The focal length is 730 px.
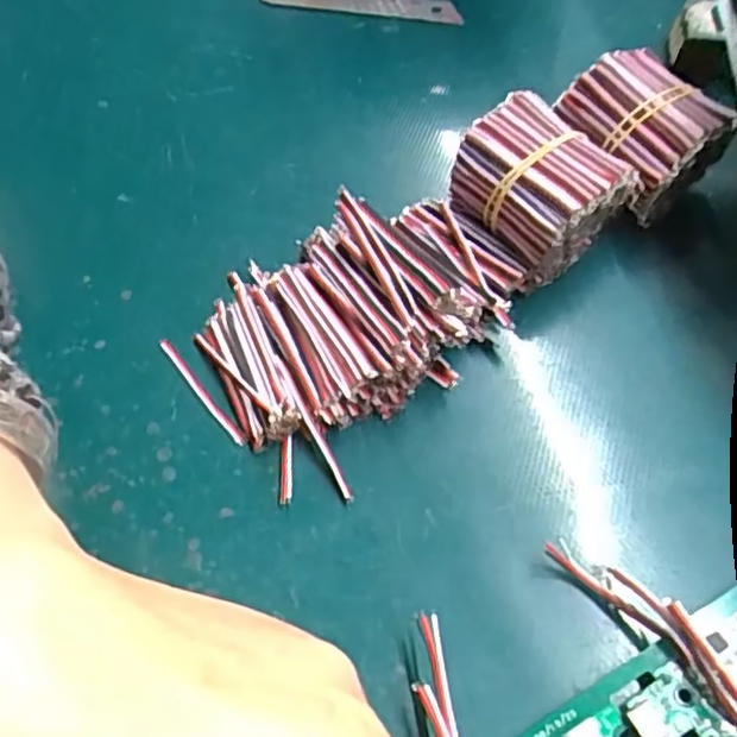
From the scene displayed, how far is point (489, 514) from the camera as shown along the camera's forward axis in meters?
0.21

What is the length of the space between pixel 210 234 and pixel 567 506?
0.516 feet

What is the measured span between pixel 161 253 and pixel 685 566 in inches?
7.87

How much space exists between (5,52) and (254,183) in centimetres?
14.6

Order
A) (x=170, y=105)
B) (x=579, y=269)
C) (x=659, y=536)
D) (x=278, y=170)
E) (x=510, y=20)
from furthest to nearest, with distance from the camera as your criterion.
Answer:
(x=510, y=20) > (x=170, y=105) > (x=278, y=170) > (x=579, y=269) > (x=659, y=536)

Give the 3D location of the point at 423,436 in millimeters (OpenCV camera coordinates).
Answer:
(17, 21, 225)

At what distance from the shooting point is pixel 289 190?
27.7 cm

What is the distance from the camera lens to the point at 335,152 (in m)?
0.29

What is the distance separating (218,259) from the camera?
26.3 cm

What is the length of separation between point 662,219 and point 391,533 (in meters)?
0.15

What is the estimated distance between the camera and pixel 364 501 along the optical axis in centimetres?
21.4

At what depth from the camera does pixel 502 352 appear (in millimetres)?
238

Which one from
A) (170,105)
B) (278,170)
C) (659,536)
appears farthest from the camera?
(170,105)

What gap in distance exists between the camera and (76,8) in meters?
0.34

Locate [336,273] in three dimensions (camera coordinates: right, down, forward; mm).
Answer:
(-10, -29, 226)

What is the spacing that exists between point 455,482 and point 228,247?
12.0cm

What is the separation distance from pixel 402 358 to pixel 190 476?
2.86 inches

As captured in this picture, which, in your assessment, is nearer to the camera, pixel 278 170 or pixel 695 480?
pixel 695 480

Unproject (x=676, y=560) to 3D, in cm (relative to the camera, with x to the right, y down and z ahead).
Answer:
(8.5, 5.3, 20.0)

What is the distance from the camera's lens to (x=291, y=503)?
0.21 m

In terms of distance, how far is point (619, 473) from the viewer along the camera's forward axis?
0.21m

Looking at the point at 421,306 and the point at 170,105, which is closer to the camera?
the point at 421,306

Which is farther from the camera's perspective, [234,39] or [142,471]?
[234,39]
